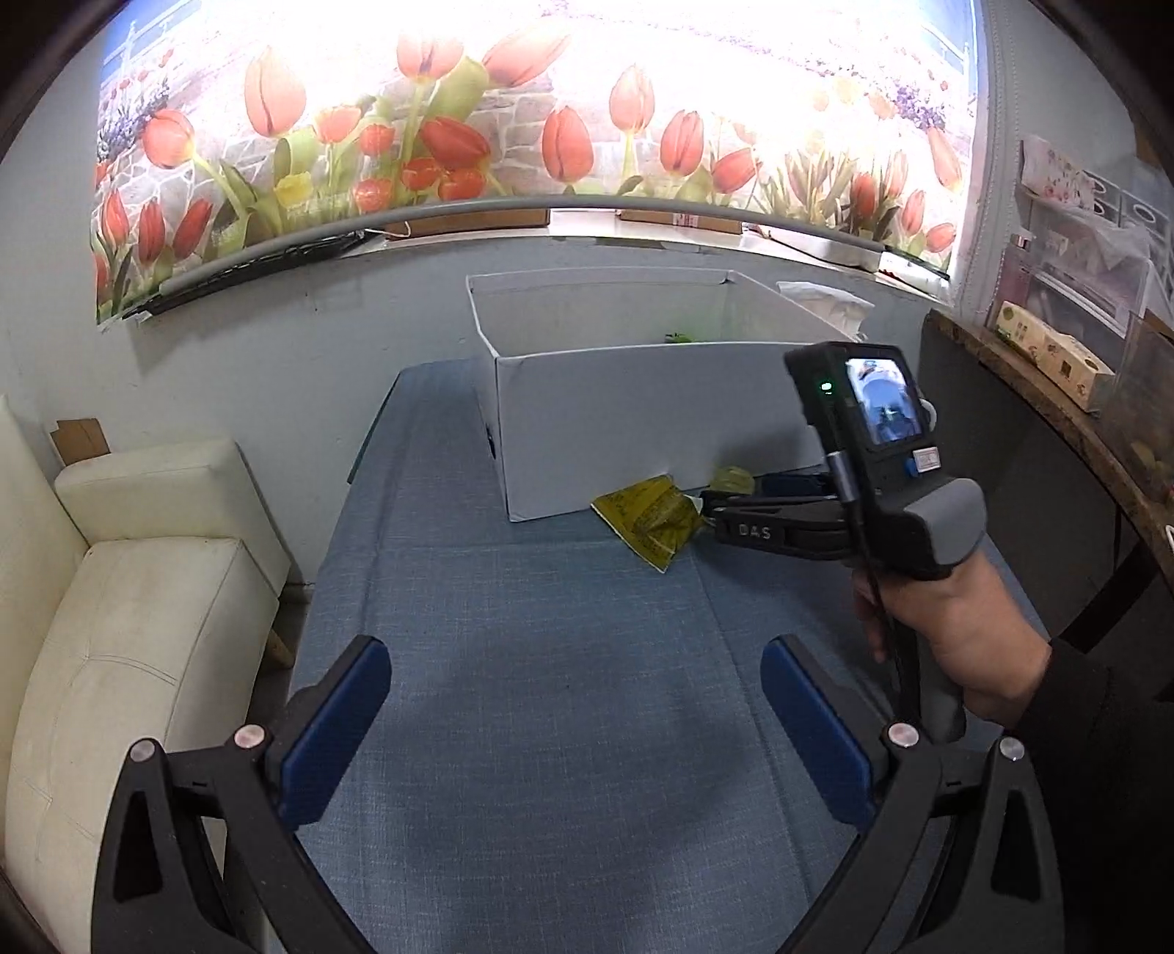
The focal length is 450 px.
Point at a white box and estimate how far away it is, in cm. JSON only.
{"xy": [588, 405], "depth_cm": 25.8}
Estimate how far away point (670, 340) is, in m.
0.457
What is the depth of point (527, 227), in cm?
54.2
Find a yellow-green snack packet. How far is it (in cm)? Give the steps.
Position in the image: (654, 518)
Endpoints: (626, 487), (682, 546)
Apparent size = √((682 − 626)² + (546 − 487)²) = 81 px
True size ≈ 5.3 cm
Depth = focal length × true size ÷ apparent size = 450 × 5.3 ÷ 81 = 29.4 cm
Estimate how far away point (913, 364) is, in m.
0.647
